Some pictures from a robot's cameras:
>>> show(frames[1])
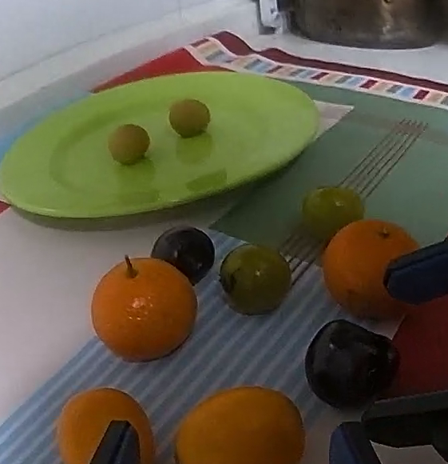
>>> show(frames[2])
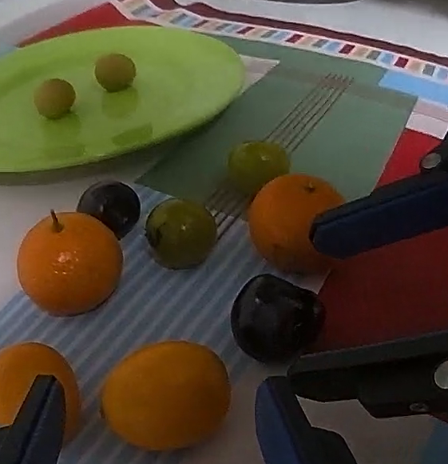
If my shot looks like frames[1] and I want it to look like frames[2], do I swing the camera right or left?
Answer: Right.
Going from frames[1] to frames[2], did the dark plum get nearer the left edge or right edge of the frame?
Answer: Left edge.
